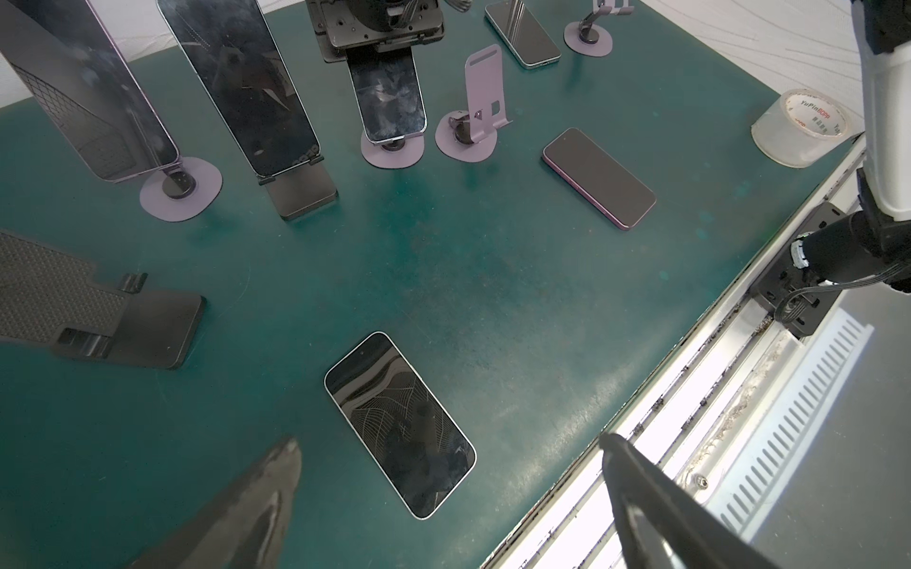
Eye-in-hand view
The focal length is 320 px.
(1) Say the depth of the spare phone. Give it in m.
Solution: 0.294
(2) Compute the real length of the spare phone. Give it in m.
Solution: 0.150
